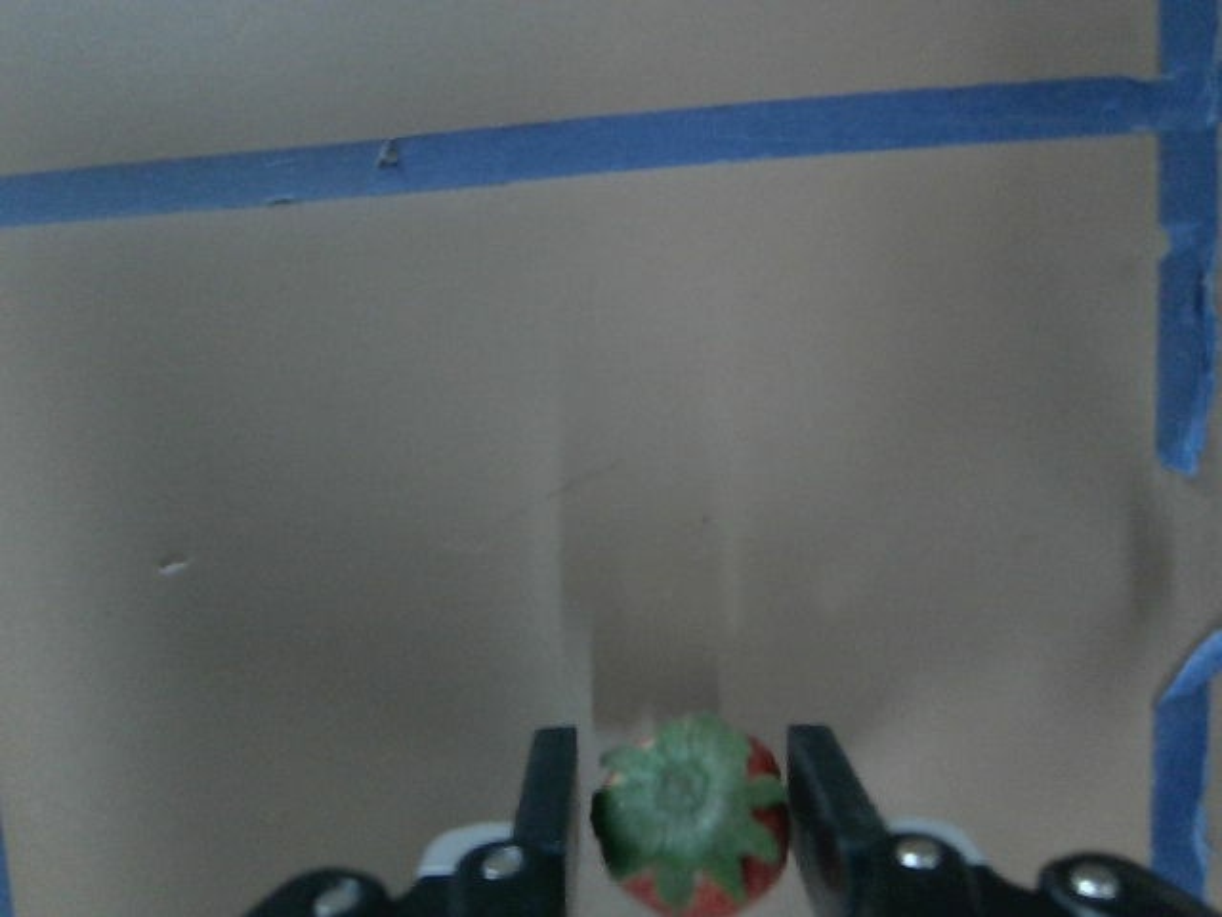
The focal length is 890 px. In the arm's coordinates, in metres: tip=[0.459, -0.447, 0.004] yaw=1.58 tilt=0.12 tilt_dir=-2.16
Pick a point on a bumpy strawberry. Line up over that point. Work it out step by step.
Bumpy strawberry: pixel (690, 816)
Spot straight below the gripper: (681, 780)
Gap right in the image ≈ 0.002 m
Gap up in the image ≈ 0.002 m
Image right, in the arm's axes = (cos(yaw), sin(yaw)) = (cos(1.58), sin(1.58)) = (-0.009, 1.000)
Image up, in the arm's axes = (-sin(yaw), cos(yaw)) = (-1.000, -0.009)
Move = gap right × image right + gap up × image up = 0.002 × (-0.009, 1.000) + 0.002 × (-1.000, -0.009) = (-0.002, 0.002) m
Target = tip + move = (0.459, -0.447) + (-0.002, 0.002) = (0.457, -0.445) m
Length of the move = √((-0.002)² + 0.002²) = 0.003 m
Lined up before the move (within 0.02 m)? 0.003 < 0.02, so yes
